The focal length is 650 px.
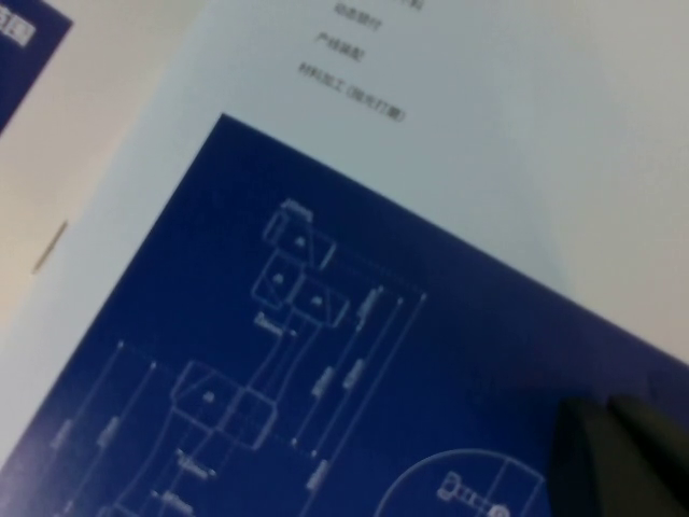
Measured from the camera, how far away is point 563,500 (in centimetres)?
10.8

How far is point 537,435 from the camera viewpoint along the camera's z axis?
0.12 meters

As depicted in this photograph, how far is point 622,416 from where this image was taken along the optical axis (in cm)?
10.6

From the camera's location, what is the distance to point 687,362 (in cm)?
12.0

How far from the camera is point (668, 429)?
0.10m

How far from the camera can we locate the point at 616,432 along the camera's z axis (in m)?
0.10

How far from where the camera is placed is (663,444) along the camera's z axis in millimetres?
97
